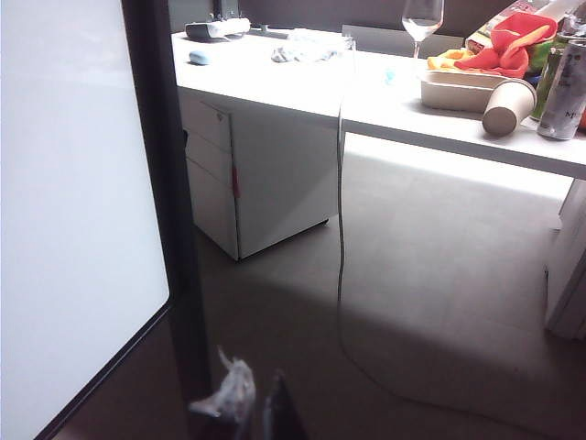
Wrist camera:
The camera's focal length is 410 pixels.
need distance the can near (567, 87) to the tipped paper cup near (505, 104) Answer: Between the can near (567, 87) and the tipped paper cup near (505, 104), the distance is 9.2 cm.
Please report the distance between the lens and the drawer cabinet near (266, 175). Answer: From where the picture was taken, the drawer cabinet near (266, 175) is about 145.7 cm away.
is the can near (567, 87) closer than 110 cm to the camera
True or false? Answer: True
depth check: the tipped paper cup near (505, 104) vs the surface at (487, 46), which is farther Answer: Of the tipped paper cup near (505, 104) and the surface at (487, 46), the one with the larger depth is the surface at (487, 46).
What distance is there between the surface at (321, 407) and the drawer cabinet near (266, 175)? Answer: Measured point to point, the surface at (321, 407) and the drawer cabinet near (266, 175) are 76.5 cm apart.
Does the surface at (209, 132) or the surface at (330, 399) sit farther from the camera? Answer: Measured from the camera, the farther of the surface at (209, 132) and the surface at (330, 399) is the surface at (209, 132).
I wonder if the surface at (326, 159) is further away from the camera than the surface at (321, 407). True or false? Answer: True
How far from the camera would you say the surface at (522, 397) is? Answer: The depth of the surface at (522, 397) is 111.8 cm.
